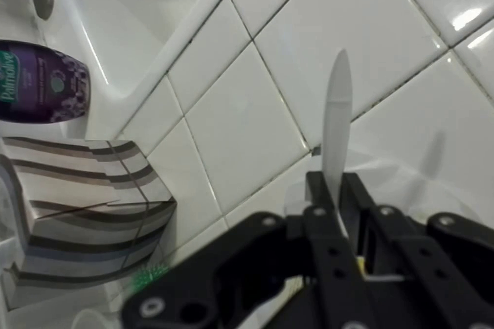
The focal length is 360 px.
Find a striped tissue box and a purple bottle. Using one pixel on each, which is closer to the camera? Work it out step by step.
Striped tissue box: pixel (86, 203), depth ≈ 31.3 cm
Purple bottle: pixel (21, 81), depth ≈ 44.0 cm
Compare the depths: 31.3 < 44.0
Closer to the camera: striped tissue box
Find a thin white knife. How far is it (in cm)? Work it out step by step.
Pixel: (337, 121)
Opposite edges: (323, 127), (349, 130)
Apparent span = √((349 − 323)² + (130 − 127)²) = 26 px
Actual span ≈ 1.2 cm
Depth = focal length × actual span / apparent span = 360 × 1.2 / 26 = 16.6 cm
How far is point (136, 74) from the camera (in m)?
0.524
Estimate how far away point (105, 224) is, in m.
0.326
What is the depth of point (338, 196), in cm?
17.0
